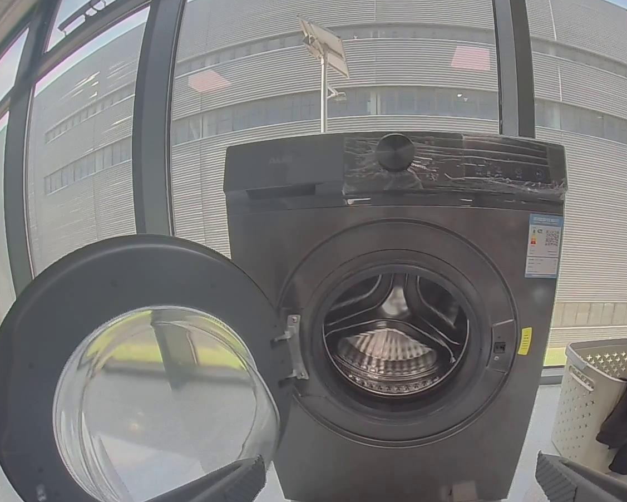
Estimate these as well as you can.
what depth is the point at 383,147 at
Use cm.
About 43.3 cm.
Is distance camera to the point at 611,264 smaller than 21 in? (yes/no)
No
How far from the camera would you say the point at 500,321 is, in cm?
41.4 cm or so.
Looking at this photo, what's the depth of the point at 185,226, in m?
The depth is 1.316 m.
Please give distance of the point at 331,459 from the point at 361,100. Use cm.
About 115.3 cm, straight-line.
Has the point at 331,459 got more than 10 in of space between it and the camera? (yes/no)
Yes
